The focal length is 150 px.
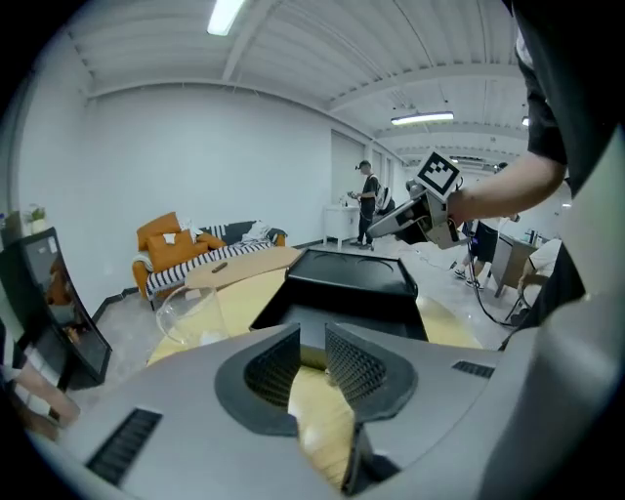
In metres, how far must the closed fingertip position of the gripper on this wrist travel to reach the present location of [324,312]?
0.178

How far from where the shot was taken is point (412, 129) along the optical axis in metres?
2.559

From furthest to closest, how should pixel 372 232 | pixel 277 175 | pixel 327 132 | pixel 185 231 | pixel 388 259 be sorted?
1. pixel 327 132
2. pixel 277 175
3. pixel 185 231
4. pixel 388 259
5. pixel 372 232

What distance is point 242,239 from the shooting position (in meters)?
1.960

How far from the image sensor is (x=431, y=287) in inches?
65.14

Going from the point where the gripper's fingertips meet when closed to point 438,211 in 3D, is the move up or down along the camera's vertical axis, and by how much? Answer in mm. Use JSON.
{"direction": "up", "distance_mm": 119}

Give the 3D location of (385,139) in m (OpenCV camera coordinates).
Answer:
(2.053, -3.162, 3.265)

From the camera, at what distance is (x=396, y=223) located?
0.242m

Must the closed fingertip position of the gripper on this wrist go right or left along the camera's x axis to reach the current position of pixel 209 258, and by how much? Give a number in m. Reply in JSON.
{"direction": "left", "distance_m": 1.125}

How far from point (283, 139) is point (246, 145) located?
0.656 metres

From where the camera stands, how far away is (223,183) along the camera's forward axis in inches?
69.09

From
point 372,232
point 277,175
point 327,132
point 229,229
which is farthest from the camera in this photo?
point 327,132

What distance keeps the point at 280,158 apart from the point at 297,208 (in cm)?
90.7

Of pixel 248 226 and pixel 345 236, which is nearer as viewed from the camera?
pixel 248 226

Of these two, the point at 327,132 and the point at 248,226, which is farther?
the point at 327,132

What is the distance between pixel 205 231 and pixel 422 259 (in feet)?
11.942

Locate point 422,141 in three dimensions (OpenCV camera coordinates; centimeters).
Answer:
(326.4, -328.9, 311.9)

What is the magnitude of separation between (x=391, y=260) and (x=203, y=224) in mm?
2201

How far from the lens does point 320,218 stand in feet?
10.027

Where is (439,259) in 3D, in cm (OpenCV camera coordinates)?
(257.7, 13.2, 242.0)

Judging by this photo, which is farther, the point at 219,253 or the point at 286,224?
the point at 286,224

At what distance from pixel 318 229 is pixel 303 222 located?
1.503ft

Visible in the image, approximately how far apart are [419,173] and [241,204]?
225.3 cm

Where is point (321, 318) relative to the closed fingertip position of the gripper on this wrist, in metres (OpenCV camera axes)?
(0.012, 0.071, 0.154)

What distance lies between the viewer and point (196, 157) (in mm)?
1431

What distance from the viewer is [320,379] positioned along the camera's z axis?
162mm

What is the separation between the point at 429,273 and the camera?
197.0 centimetres
